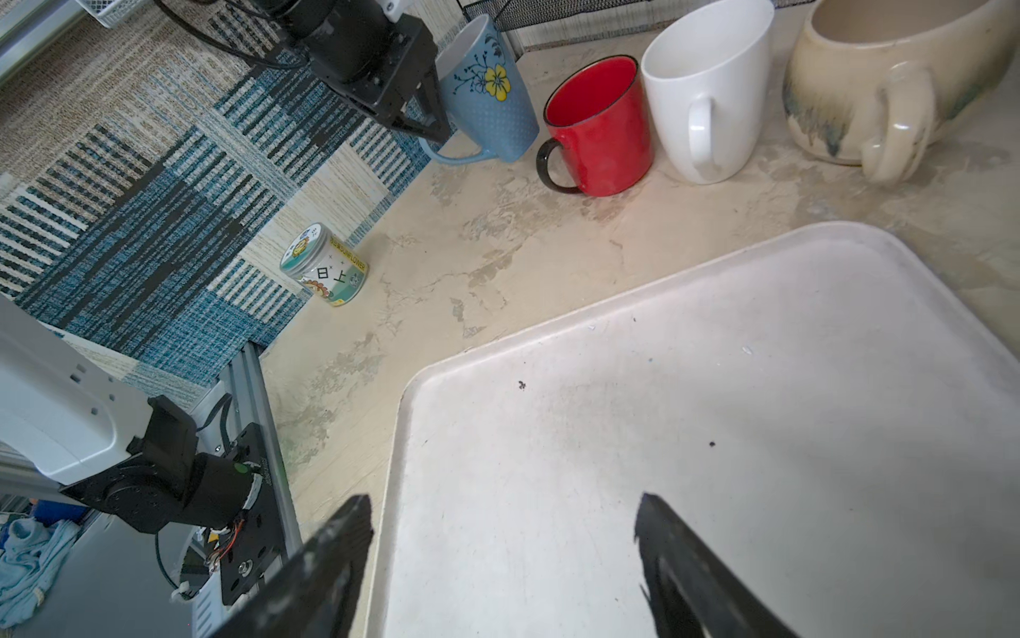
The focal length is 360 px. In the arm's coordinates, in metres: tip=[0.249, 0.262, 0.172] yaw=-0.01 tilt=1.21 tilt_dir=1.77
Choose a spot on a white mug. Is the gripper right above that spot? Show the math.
White mug: at (713, 87)
Spot straight below the gripper: (635, 577)
Error right in the picture: about 0.131 m
Error up in the picture: about 0.236 m
Picture right, in the arm's axes = (cos(yaw), sin(yaw)) = (cos(-0.01), sin(-0.01)) = (1.000, -0.010)
Picture up, in the arm's axes = (-sin(yaw), cos(yaw)) = (0.010, 1.000)
Move = error right * picture right + error up * picture up = 0.131 * (1.000, -0.010) + 0.236 * (0.010, 1.000) = (0.133, 0.235) m
Target = tip + move = (0.249, 0.262) + (0.133, 0.235) = (0.382, 0.497) m
Distance to move = sqrt(0.133^2 + 0.235^2) = 0.270 m
Lined up (within 0.02 m)? 0.270 >= 0.02, so no
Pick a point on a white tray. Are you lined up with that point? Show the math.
White tray: at (802, 353)
Spot straight below the gripper: (635, 577)
Error right in the picture: about 0.123 m
Error up in the picture: about 0.096 m
Picture right, in the arm's axes = (cos(yaw), sin(yaw)) = (cos(-0.01), sin(-0.01)) = (1.000, -0.010)
Picture up, in the arm's axes = (-sin(yaw), cos(yaw)) = (0.010, 1.000)
Move = error right * picture right + error up * picture up = 0.123 * (1.000, -0.010) + 0.096 * (0.010, 1.000) = (0.124, 0.095) m
Target = tip + move = (0.249, 0.262) + (0.124, 0.095) = (0.373, 0.357) m
Distance to move = sqrt(0.124^2 + 0.095^2) = 0.156 m
Lined up (within 0.02 m)? 0.156 >= 0.02, so no
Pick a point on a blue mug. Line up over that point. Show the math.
Blue mug: at (483, 89)
Spot straight below the gripper: (635, 577)
Error right in the picture: about -0.021 m
Error up in the picture: about 0.322 m
Picture right, in the arm's axes = (cos(yaw), sin(yaw)) = (cos(-0.01), sin(-0.01)) = (1.000, -0.010)
Picture up, in the arm's axes = (-sin(yaw), cos(yaw)) = (0.010, 1.000)
Move = error right * picture right + error up * picture up = -0.021 * (1.000, -0.010) + 0.322 * (0.010, 1.000) = (-0.018, 0.322) m
Target = tip + move = (0.249, 0.262) + (-0.018, 0.322) = (0.231, 0.584) m
Distance to move = sqrt((-0.018)^2 + 0.322^2) = 0.323 m
Lined up to begin with (within 0.02 m)? 0.323 >= 0.02, so no
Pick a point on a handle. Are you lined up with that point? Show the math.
Handle: at (894, 149)
Spot straight below the gripper: (635, 577)
Error right in the picture: about 0.187 m
Error up in the picture: about 0.159 m
Picture right, in the arm's axes = (cos(yaw), sin(yaw)) = (cos(-0.01), sin(-0.01)) = (1.000, -0.010)
Picture up, in the arm's axes = (-sin(yaw), cos(yaw)) = (0.010, 1.000)
Move = error right * picture right + error up * picture up = 0.187 * (1.000, -0.010) + 0.159 * (0.010, 1.000) = (0.189, 0.157) m
Target = tip + move = (0.249, 0.262) + (0.189, 0.157) = (0.438, 0.419) m
Distance to move = sqrt(0.189^2 + 0.157^2) = 0.246 m
Lined up (within 0.02 m)? 0.246 >= 0.02, so no
